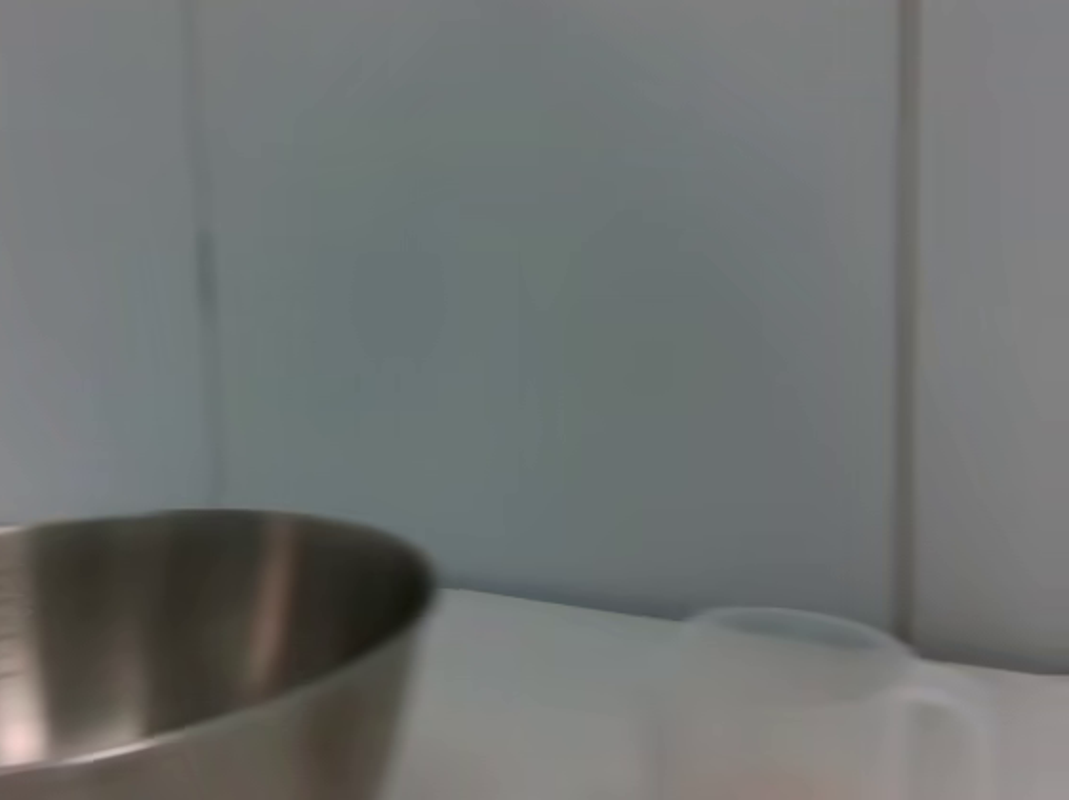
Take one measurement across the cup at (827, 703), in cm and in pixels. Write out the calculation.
Real size: about 12.1 cm
Opposite edges: (664, 703), (976, 703)
Apparent size = 976 - 664 = 312 px
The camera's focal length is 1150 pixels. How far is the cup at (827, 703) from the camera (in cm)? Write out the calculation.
Distance from the camera = focal length * real size / apparent size = 1150 * 12.1 / 312 = 44.6 cm
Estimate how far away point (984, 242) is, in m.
0.471
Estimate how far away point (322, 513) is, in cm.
66.9
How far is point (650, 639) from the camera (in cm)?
54.1
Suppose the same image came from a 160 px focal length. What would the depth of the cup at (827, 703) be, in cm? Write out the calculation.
Distance from the camera = focal length * real size / apparent size = 160 * 12.1 / 312 = 6.2 cm
